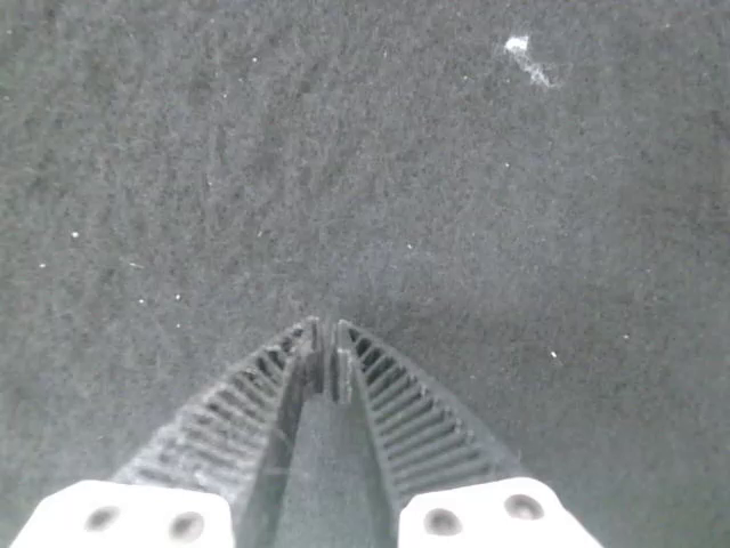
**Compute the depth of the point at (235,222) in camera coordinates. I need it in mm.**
~133mm

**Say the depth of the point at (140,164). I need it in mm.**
~135mm

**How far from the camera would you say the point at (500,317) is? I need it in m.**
~0.131m

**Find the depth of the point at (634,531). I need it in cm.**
~13.0cm

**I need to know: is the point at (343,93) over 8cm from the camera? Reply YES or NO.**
YES

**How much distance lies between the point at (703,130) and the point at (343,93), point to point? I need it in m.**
~0.094m

